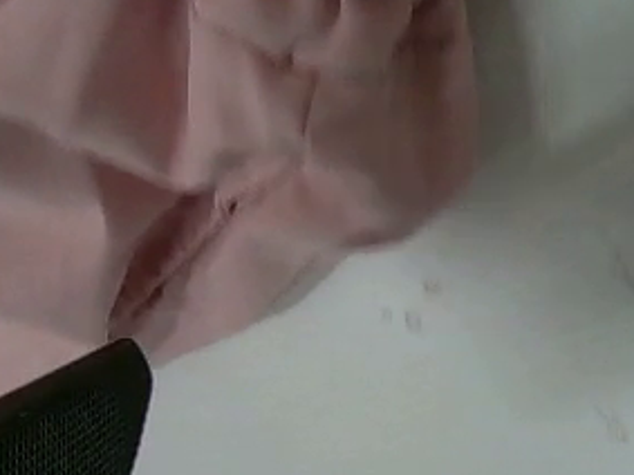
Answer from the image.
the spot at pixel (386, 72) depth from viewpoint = 0.127 m
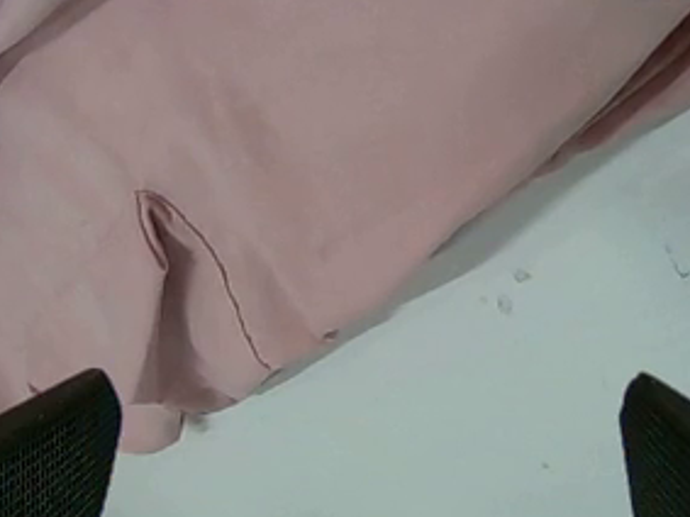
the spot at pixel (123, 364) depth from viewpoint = 0.383 m
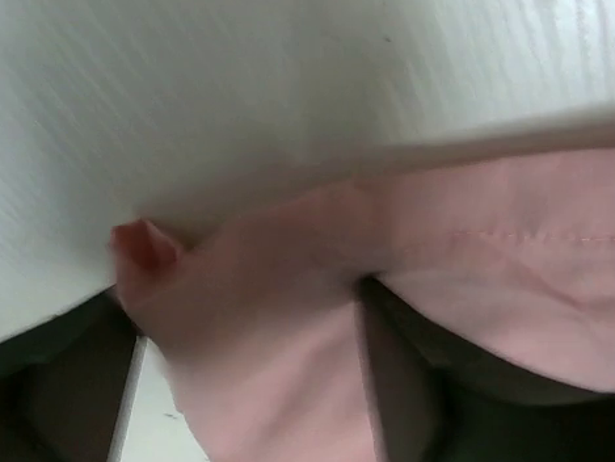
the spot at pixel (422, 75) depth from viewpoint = 0.109 m
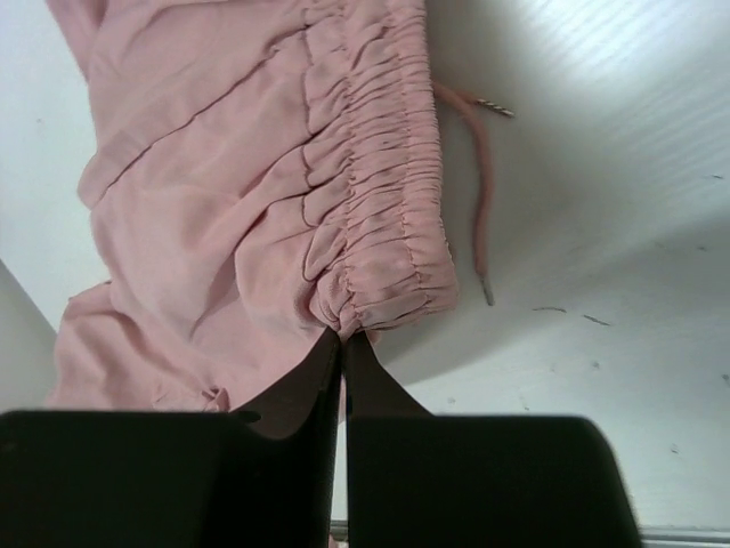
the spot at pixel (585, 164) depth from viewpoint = 0.182 m
